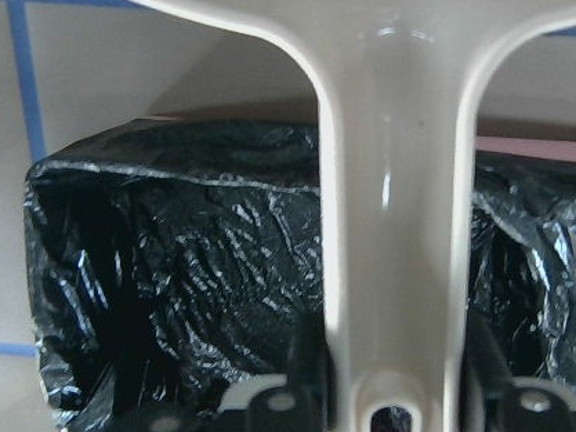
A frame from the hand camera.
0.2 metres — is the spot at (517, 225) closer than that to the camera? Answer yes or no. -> no
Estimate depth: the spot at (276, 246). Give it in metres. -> I'd estimate 0.317 metres.
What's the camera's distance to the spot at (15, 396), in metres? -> It's 0.452 metres away.
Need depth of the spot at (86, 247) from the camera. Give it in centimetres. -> The camera is 30.4 centimetres from the spot at (86, 247).
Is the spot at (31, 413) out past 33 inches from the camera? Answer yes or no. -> no
